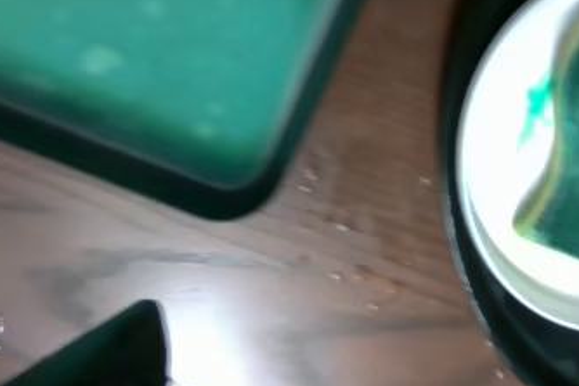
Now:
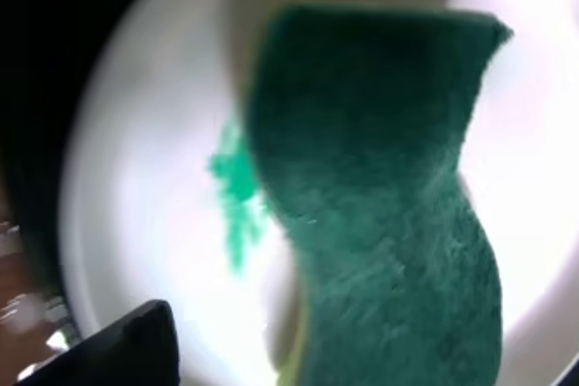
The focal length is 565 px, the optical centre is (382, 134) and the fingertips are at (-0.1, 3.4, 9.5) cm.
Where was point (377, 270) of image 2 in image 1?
out of view
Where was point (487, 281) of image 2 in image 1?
out of view
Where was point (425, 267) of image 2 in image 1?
out of view
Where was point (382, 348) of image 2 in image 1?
out of view
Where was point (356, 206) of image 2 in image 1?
out of view
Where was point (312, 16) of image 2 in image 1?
out of view
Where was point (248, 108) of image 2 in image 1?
[573, 59]
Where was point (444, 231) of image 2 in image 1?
out of view
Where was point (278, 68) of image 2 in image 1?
out of view
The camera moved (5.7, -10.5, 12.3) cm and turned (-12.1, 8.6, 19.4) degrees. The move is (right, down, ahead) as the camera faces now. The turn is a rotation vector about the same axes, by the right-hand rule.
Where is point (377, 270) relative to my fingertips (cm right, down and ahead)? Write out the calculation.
Match in image 1: out of view, so can't triangulate
Depth by eye ≈ 14.7 cm
Right of the camera = (x − centre x) × depth / focal length = (377 − 382) × 14.7 / 565 = -0.1 cm
Down from the camera = (y − centre y) × depth / focal length = (270 − 134) × 14.7 / 565 = 3.5 cm
From the fingertips = (right, down, depth) − fingertips = (-0.1, 3.5, 14.7) − (-0.1, 3.4, 9.5) = (0.0, 0.1, 5.2) cm
Would closing now pinch that exact spot? no
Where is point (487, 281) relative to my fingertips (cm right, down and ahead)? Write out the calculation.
Match in image 1: out of view, so can't triangulate
Depth by eye ≈ 16.8 cm
Right of the camera = (x − centre x) × depth / focal length = (487 − 382) × 16.8 / 565 = 3.1 cm
Down from the camera = (y − centre y) × depth / focal length = (281 − 134) × 16.8 / 565 = 4.4 cm
From the fingertips = (right, down, depth) − fingertips = (3.1, 4.4, 16.8) − (-0.1, 3.4, 9.5) = (3.2, 1.0, 7.3) cm
Would closing now pinch that exact spot? no
